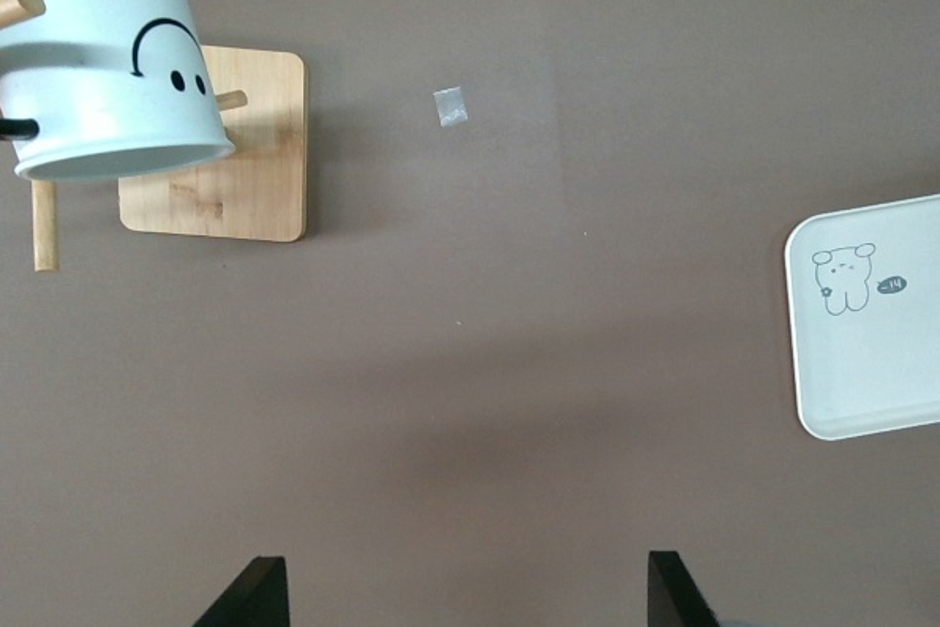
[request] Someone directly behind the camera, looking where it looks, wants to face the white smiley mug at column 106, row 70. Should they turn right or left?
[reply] left
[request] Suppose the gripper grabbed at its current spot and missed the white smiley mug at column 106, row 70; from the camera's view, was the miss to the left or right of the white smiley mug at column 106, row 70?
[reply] right
